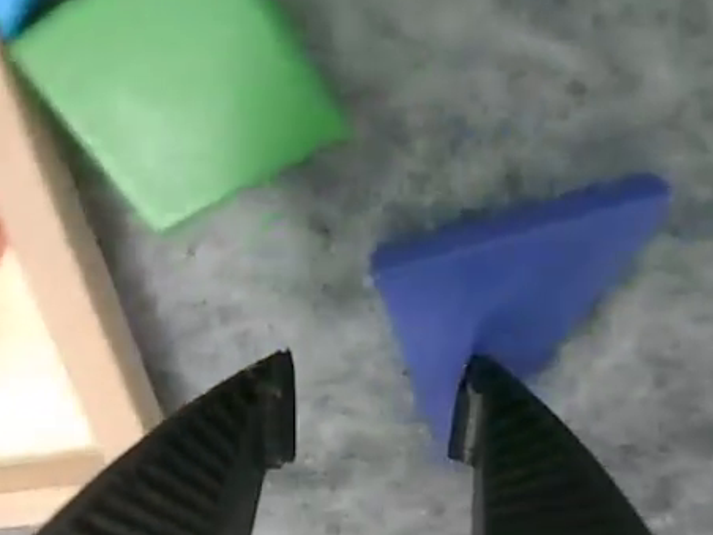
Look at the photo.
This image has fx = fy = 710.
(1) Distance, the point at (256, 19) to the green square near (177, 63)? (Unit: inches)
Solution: 0.5 inches.
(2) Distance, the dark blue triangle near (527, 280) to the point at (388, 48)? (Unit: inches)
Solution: 1.7 inches.
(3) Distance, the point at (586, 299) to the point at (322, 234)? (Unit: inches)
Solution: 1.8 inches.
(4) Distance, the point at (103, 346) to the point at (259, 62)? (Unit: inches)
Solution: 2.3 inches.
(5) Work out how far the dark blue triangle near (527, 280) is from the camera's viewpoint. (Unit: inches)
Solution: 4.7 inches.
